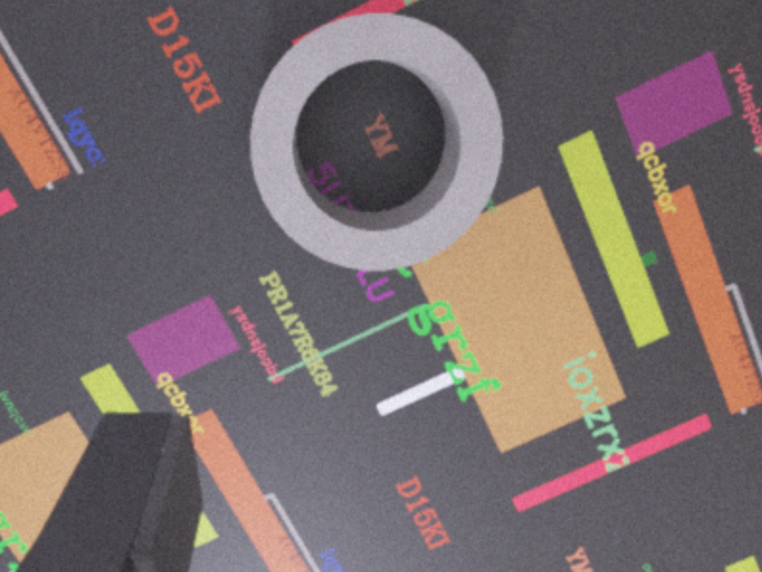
Straight-line range from the fingertips to the roll of tape near (x=447, y=185): 0.270 metres.
Along where the gripper points, the separation between its tips and the surface at (x=537, y=268) is 0.283 metres.
The approach depth from the fingertips to the surface at (x=395, y=99) is about 0.306 metres.
Measured left/right from the fingertips, the surface at (x=395, y=99) sits 0.007 metres to the left.
The gripper's remaining advance to be level with the surface at (x=449, y=443) is 0.249 metres.
